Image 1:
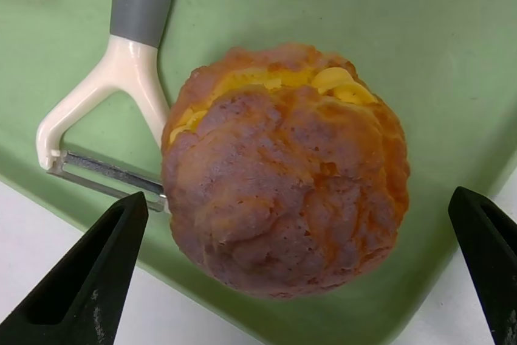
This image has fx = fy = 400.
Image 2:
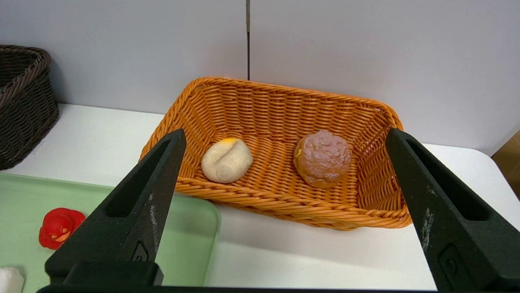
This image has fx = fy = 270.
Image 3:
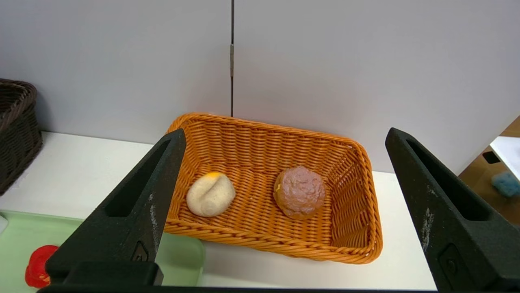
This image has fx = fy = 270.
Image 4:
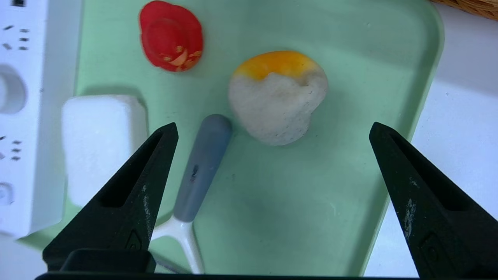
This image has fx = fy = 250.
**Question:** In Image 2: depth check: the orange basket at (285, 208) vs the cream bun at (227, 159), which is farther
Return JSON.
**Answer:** {"result": "cream bun"}

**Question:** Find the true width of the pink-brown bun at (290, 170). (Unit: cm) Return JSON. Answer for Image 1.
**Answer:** {"result_cm": 6.8}

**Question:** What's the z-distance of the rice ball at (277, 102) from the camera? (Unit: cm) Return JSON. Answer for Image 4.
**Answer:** {"result_cm": 14.8}

